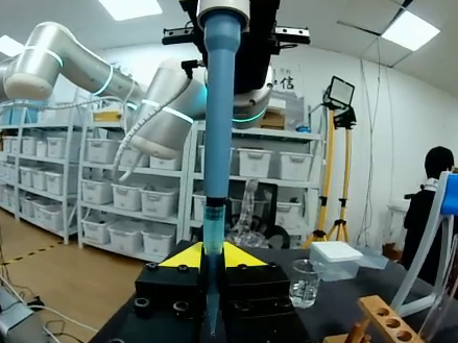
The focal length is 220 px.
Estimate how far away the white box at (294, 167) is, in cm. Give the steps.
Real size ≈ 22.1 cm
Edge pixels: (293, 179), (296, 153)
Apparent size = sqrt((296 - 293)^2 + (179 - 153)^2) = 26 px
Depth = focal length * real size / apparent size = 220 * 22.1 / 26 = 187.0 cm
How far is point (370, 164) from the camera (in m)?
2.096
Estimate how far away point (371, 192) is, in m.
2.105
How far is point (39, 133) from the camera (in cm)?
247.1
